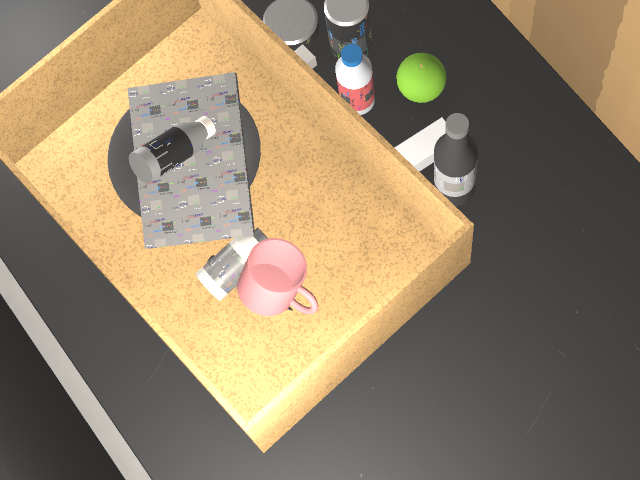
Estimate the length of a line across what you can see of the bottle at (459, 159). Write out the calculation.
Physical span: about 5.7 cm
Endpoints: (434, 159), (476, 159)
Span in pixels = 476 - 434 = 42 px
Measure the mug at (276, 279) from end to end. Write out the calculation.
Physical span: about 10.4 cm
Endpoints: (274, 238), (278, 313)
Span in pixels = sqrt((278 - 274)^2 + (313 - 238)^2) = 75 px
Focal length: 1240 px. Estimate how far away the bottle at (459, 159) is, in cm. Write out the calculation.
Depth = focal length * physical span / span in pixels = 1240 * 5.7 / 42 = 168.3 cm
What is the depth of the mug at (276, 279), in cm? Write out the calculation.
Depth = focal length * physical span / span in pixels = 1240 * 10.4 / 75 = 171.9 cm
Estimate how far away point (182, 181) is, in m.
1.78
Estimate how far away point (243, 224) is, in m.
1.76
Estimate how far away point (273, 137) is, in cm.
187.9
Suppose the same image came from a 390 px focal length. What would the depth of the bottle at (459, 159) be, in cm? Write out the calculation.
Depth = focal length * physical span / span in pixels = 390 * 5.7 / 42 = 52.9 cm
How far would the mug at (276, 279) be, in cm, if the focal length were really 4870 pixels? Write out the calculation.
Depth = focal length * physical span / span in pixels = 4870 * 10.4 / 75 = 675.3 cm
